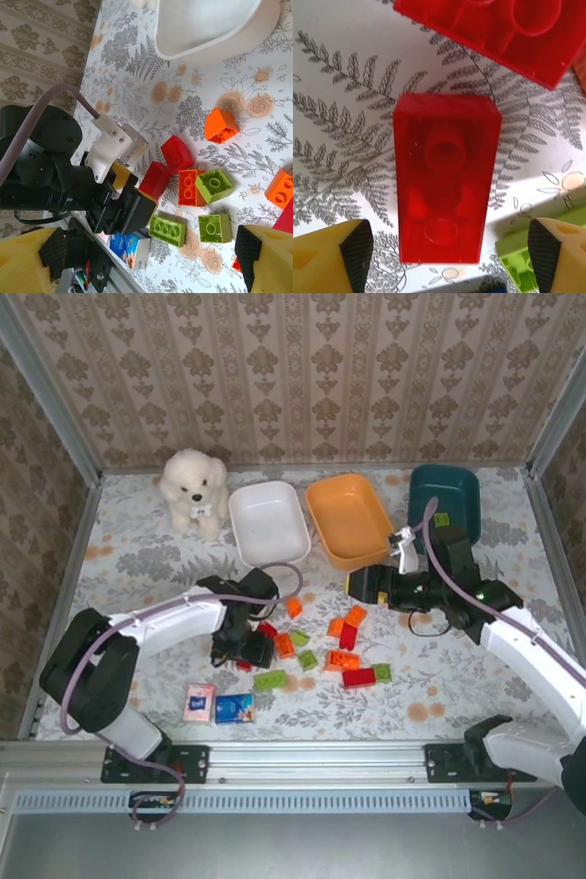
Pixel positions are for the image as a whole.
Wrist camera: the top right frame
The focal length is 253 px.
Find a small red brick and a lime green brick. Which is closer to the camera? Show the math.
Small red brick: at (447, 176), depth ≈ 8.3 cm
Lime green brick: at (580, 217), depth ≈ 11.0 cm
Depths: 8.3 < 11.0
Answer: small red brick
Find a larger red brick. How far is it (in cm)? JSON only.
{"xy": [513, 21], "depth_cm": 6.2}
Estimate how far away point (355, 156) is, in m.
0.104
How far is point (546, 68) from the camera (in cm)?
6.8
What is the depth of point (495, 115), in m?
0.074
